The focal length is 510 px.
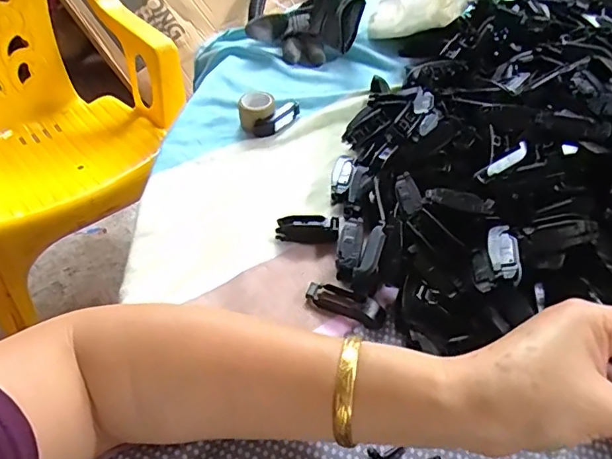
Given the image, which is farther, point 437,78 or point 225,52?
point 225,52

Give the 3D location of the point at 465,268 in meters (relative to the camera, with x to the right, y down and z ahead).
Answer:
(0.107, 0.026, 0.342)

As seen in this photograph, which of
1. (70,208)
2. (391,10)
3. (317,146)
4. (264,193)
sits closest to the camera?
(264,193)

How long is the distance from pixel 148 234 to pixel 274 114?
0.175 metres

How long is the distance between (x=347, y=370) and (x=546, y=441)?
0.289ft

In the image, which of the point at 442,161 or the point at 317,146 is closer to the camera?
the point at 442,161

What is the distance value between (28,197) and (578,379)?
1352mm

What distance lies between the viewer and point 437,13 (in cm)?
56.0

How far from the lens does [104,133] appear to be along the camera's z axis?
4.184 ft

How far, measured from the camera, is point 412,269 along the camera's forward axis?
1.163ft

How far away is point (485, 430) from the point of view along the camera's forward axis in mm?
216

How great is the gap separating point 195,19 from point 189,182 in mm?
1754

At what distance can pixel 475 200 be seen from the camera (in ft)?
1.185

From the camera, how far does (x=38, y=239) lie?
1042 mm

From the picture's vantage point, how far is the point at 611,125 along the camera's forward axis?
1.170ft

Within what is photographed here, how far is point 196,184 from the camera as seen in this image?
0.445m

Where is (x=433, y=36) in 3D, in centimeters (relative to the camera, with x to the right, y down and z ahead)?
(14.2, -21.7, 57.3)

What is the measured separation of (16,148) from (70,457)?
119.1 cm

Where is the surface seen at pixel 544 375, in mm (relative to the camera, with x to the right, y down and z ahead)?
(99, 61, 212)

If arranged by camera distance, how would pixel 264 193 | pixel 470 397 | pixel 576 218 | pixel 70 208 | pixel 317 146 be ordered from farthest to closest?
pixel 70 208 > pixel 317 146 > pixel 264 193 > pixel 576 218 > pixel 470 397

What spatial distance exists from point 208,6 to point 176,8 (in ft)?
0.413

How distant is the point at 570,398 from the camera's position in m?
0.210

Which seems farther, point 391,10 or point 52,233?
point 52,233
